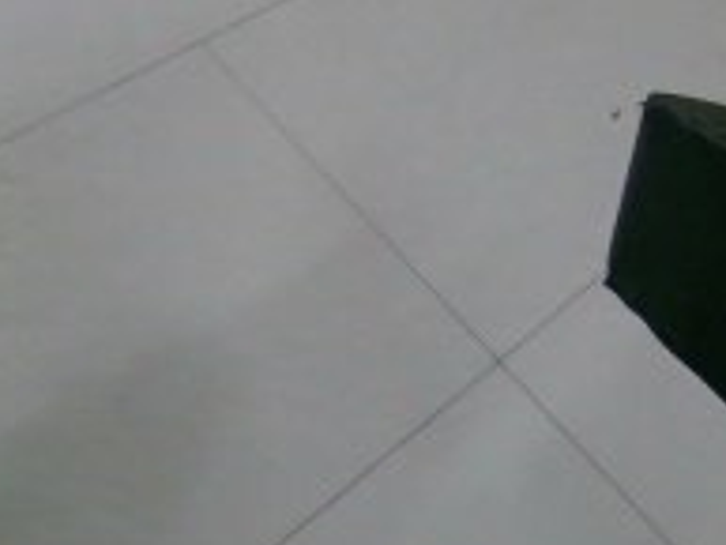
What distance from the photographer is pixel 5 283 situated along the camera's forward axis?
140 millimetres

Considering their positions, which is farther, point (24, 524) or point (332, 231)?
point (332, 231)

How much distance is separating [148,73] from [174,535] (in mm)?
95

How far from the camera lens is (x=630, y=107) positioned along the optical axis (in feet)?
0.65

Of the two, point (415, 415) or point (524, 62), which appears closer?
point (415, 415)

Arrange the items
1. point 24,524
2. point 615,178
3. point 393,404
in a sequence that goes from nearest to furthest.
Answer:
point 24,524 → point 393,404 → point 615,178

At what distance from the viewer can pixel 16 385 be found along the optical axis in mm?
132

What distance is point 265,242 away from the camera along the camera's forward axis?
157 millimetres

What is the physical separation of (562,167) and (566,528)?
0.244ft

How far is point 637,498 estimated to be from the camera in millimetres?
154

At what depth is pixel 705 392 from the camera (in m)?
0.17

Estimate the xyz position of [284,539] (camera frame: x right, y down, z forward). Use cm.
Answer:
(-1.3, 4.2, 13.3)

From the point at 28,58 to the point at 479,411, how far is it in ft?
0.38

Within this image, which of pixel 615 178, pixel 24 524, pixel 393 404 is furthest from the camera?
pixel 615 178

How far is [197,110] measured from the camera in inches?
6.61

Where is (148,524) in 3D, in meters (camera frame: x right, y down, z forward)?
(-0.034, 0.040, 0.128)

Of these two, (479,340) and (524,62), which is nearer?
(479,340)

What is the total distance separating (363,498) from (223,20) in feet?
0.35

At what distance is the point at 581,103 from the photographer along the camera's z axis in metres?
0.19

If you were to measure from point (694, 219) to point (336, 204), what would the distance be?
0.08 m

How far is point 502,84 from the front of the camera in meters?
0.19

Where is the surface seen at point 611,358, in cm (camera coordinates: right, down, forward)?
(4.5, 1.6, 16.4)

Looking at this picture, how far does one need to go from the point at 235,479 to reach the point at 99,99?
0.08 m
